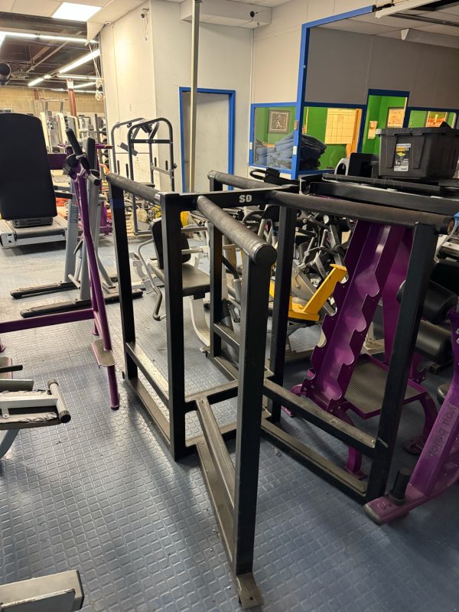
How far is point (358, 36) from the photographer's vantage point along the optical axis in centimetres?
615

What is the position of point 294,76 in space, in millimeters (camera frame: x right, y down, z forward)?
(986, -3454, 6016)

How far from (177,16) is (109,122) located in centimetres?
324

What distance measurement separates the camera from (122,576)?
1.43m

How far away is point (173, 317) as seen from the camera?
1.64 m

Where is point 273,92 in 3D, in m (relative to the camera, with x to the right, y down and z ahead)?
(0.72, -3.47, 6.50)

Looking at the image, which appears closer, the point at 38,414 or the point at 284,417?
the point at 38,414

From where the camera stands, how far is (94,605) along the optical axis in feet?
4.37

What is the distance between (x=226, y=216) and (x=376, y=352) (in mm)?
2051

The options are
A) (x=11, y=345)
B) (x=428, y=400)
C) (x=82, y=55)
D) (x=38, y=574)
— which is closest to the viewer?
(x=38, y=574)

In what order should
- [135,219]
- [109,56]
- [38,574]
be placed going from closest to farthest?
[38,574] < [135,219] < [109,56]

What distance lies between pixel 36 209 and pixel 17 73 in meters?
12.1

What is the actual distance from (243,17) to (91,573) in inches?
279

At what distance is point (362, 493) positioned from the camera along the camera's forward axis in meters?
1.68

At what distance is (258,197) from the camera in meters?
1.66

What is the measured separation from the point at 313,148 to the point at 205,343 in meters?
4.60

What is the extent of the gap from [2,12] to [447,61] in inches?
305

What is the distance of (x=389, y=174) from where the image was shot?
2178 millimetres

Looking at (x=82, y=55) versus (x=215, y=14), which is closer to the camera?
(x=215, y=14)

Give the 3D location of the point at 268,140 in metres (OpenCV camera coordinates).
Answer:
(0.69, -2.91, 7.02)

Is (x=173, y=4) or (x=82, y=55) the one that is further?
(x=82, y=55)

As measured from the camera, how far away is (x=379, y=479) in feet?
5.22

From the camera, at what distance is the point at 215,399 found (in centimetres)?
199
